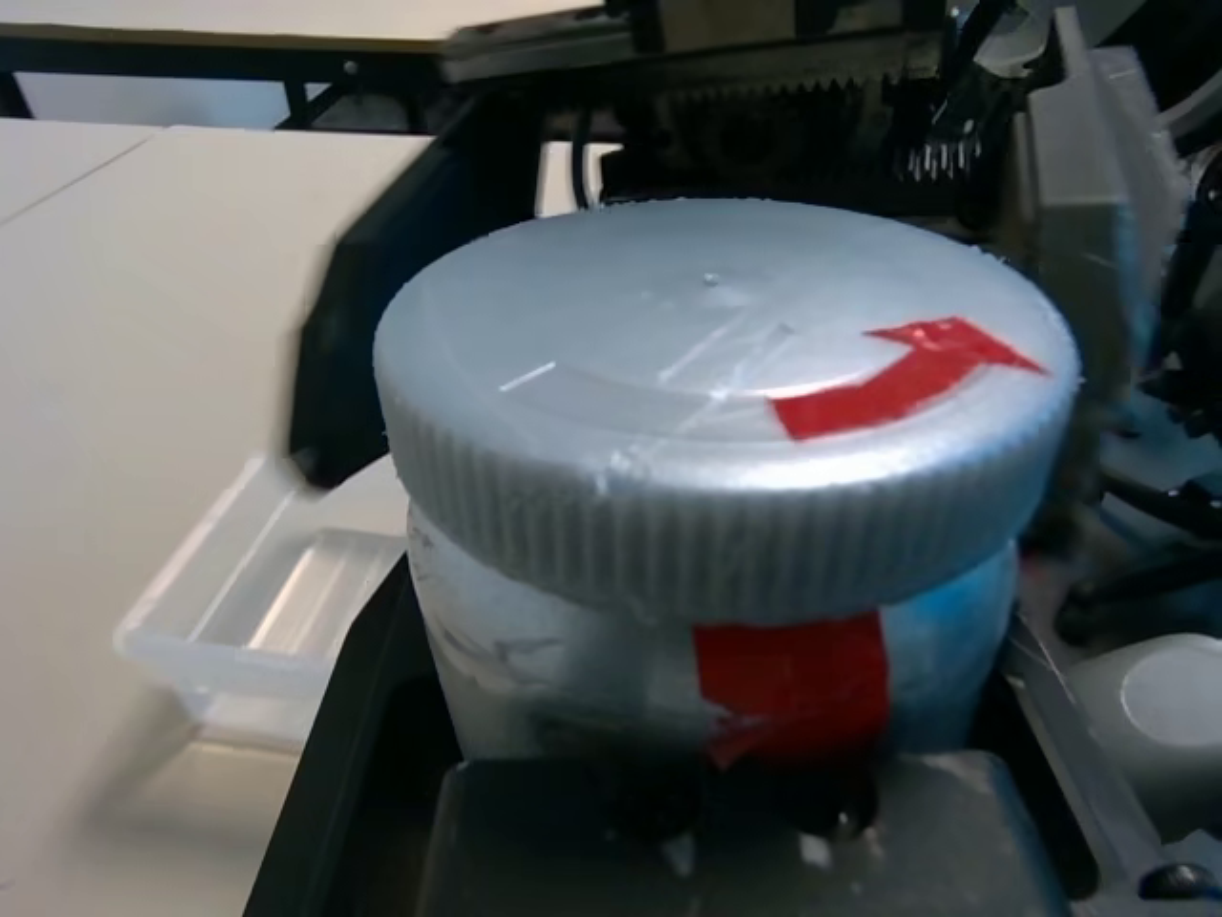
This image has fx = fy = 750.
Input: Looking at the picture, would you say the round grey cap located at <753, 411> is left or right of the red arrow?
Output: left
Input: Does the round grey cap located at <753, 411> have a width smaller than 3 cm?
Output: Nope
